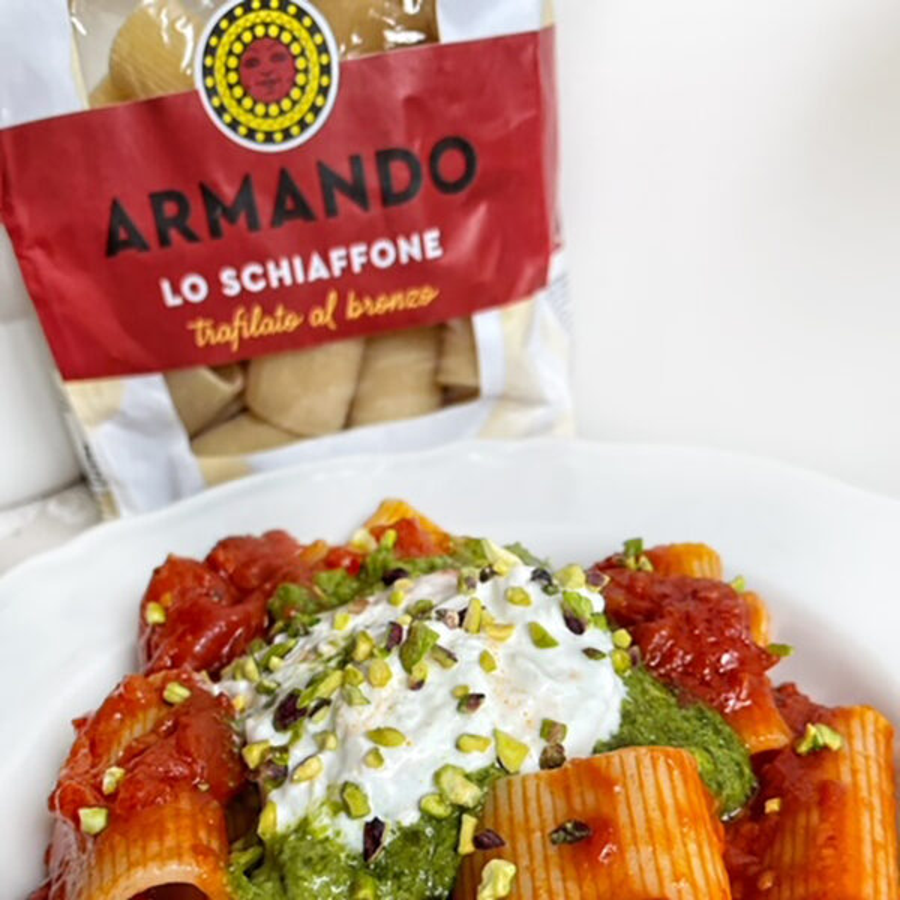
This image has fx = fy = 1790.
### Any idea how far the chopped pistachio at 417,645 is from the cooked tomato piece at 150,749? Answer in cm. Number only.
4.5

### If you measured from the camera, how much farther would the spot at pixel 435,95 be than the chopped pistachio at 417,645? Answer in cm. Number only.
4.7

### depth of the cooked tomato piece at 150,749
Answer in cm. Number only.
28.1

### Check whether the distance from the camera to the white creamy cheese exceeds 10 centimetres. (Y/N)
Y

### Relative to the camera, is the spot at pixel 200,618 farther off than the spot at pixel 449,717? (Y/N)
Y

